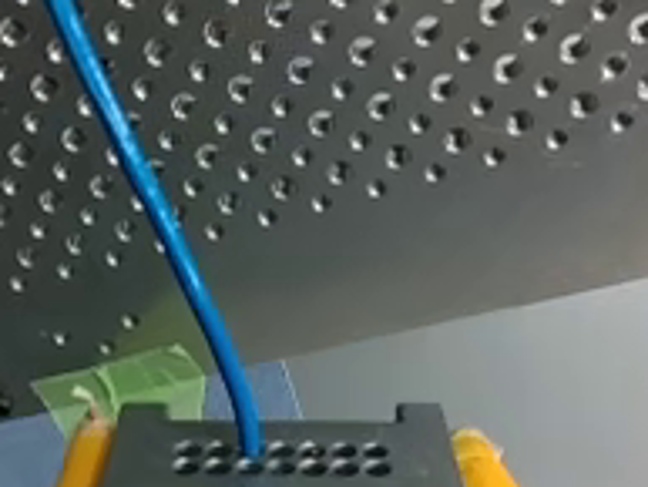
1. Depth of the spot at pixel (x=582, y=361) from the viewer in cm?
42.5 centimeters
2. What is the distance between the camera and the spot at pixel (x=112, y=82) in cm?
32.1 centimeters
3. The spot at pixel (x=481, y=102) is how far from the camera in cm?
33.0 centimeters
